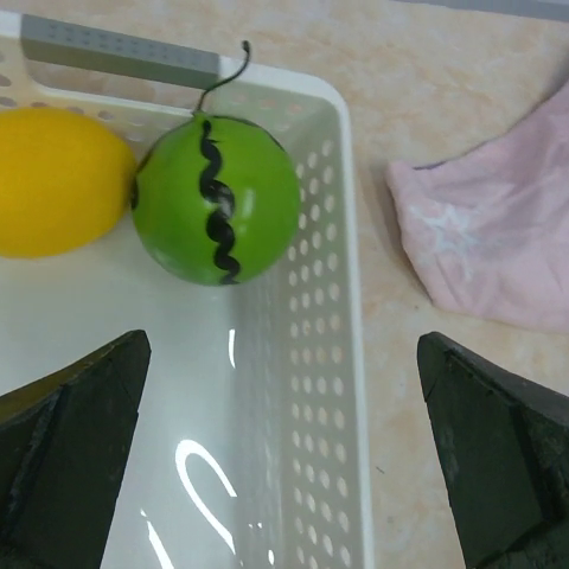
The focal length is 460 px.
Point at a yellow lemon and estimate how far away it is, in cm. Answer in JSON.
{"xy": [25, 184], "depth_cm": 18.8}
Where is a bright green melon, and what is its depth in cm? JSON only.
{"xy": [218, 199], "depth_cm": 19.3}
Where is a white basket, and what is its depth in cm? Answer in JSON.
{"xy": [328, 391], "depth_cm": 22.1}
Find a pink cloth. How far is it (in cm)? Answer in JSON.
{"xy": [537, 238], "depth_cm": 30.9}
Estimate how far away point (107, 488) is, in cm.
11.6
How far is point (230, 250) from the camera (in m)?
0.203
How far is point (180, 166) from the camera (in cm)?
19.5
